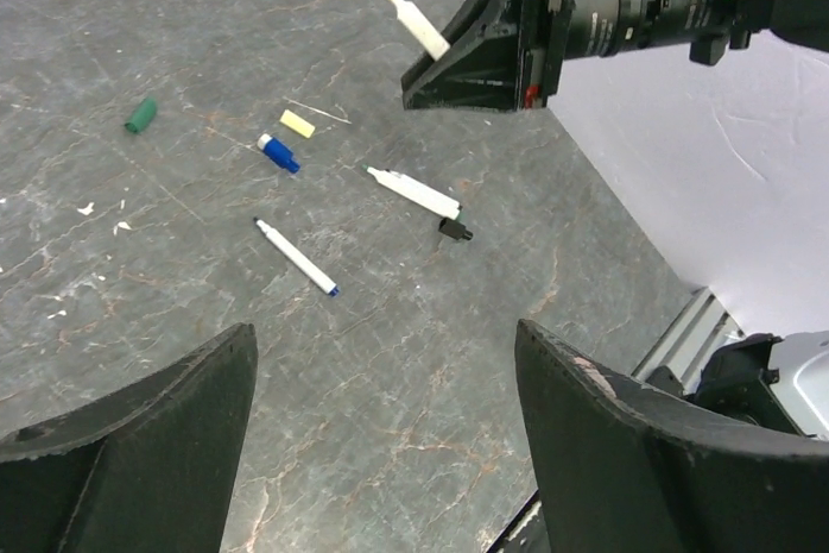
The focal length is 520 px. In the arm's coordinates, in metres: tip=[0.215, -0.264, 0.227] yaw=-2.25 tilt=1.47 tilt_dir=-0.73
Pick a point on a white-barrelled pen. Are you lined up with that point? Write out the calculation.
White-barrelled pen: at (277, 238)
Where the gripper would land if lowered vertically: (221, 472)
Offset right in the picture ≈ 0.012 m
Offset up in the picture ≈ 0.172 m
Picture right, in the arm's axes = (cos(yaw), sin(yaw)) = (cos(-2.25), sin(-2.25)) = (-0.628, -0.778)
Picture up, in the arm's axes = (-sin(yaw), cos(yaw)) = (0.778, -0.628)
Move = offset right × picture right + offset up × picture up = 0.012 × (-0.628, -0.778) + 0.172 × (0.778, -0.628) = (0.126, -0.117) m
Target = tip + move = (0.215, -0.264) + (0.126, -0.117) = (0.341, -0.381) m
Distance to move = √(0.126² + (-0.117)²) = 0.172 m
Lined up (within 0.02 m)? 0.172 ≥ 0.02, so no
